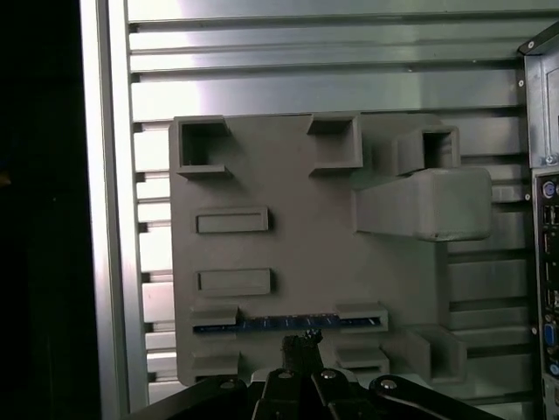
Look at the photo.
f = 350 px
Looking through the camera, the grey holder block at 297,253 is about 27.1 cm away.
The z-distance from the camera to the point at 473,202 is 13.5 cm.
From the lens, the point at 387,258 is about 27.4 cm away.
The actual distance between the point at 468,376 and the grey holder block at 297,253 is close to 17.7 cm.
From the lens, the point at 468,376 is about 28.4 cm away.
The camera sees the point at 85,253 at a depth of 103.4 cm.
